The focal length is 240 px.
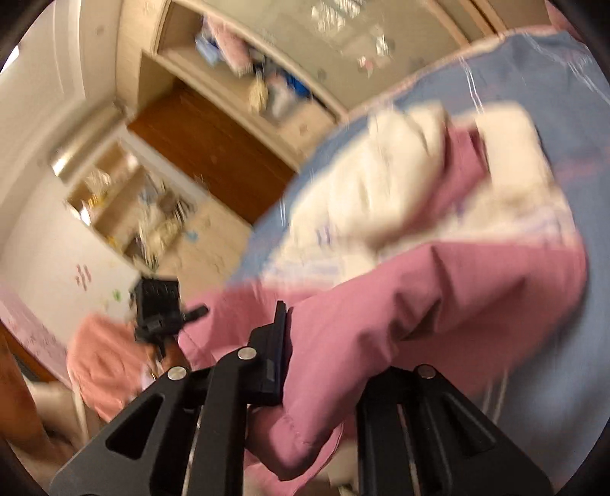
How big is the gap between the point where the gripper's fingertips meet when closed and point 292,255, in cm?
30.9

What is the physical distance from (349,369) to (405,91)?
3.169 ft

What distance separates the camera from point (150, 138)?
1853mm

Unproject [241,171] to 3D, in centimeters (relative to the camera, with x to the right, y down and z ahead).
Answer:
(-62.3, -80.3, 229.8)

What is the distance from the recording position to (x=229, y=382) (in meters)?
0.064

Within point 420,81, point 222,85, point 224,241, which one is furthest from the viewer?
point 224,241

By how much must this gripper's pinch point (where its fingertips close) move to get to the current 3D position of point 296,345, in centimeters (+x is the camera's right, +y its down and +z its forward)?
(-0.4, 0.3, -3.7)

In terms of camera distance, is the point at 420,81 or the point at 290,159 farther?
the point at 290,159

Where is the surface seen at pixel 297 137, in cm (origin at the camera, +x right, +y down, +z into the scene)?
(-3.4, -79.5, 154.9)

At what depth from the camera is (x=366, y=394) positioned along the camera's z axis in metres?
0.062

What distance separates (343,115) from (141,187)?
1.964 m

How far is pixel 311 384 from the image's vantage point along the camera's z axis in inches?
2.60

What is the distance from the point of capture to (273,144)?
1579 millimetres

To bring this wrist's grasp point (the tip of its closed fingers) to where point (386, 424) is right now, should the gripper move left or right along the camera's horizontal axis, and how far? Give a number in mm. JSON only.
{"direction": "right", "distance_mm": 22}

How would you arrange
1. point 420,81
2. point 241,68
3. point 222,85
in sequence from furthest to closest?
point 222,85
point 241,68
point 420,81

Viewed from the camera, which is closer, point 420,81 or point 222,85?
point 420,81

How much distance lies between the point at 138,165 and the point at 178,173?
1.530 feet

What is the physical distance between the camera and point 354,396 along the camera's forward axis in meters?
0.060

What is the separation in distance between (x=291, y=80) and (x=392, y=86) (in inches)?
22.87

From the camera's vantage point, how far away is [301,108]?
1.314 meters

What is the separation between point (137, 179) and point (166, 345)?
2.273 meters

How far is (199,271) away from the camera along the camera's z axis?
67.09 inches

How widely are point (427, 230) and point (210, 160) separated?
237.1 centimetres

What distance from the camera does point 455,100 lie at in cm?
40.3

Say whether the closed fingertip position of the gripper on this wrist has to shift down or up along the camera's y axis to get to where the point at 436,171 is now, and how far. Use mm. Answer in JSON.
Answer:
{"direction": "up", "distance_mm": 120}

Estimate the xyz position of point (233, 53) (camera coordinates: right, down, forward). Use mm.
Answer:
(-425, -1203, 1032)

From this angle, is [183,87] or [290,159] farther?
[183,87]
